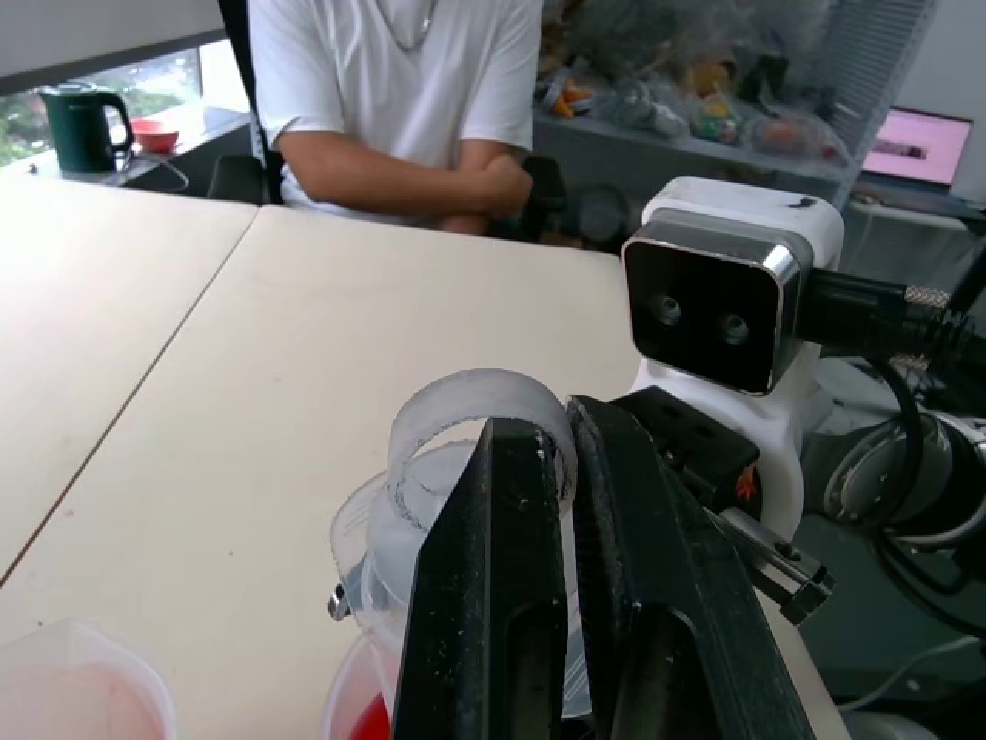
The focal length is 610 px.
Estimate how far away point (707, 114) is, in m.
1.445
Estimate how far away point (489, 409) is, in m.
0.087
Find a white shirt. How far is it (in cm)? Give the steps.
Position in the image: (401, 91)
Endpoints: (256, 84), (533, 84)
Size in the image = 533 − 256 = 277 px
Actual size ≈ 38.4 cm
Distance = focal length × actual size / size in the image = 610 × 38.4 / 277 = 84.6 cm
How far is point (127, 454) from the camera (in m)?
0.335
